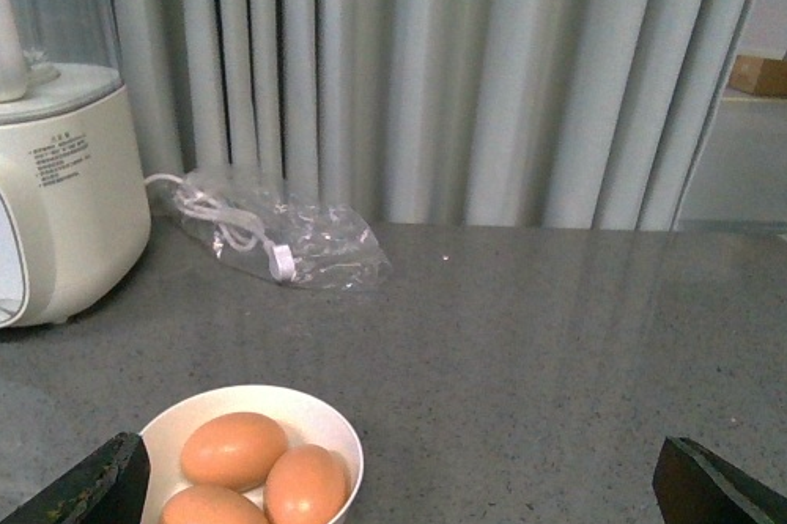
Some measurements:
the smooth orange-brown egg seen at (214, 521) relative to the jaws, all three axes please
[A] left: 6.5 centimetres, then up: 15.4 centimetres, then forward: 12.2 centimetres
[B] right: 6.5 centimetres, then up: 15.4 centimetres, then forward: 12.2 centimetres
[C] left: 6.5 centimetres, then down: 15.4 centimetres, then forward: 12.2 centimetres
[D] right: 6.5 centimetres, then down: 15.4 centimetres, then forward: 12.2 centimetres

[C]

Looking at this frame, how far are the fingertips from the bowl seen at (309, 419)?
[A] 25.6 centimetres
[B] 16.6 centimetres
[C] 39.7 centimetres
[D] 10.7 centimetres

[A]

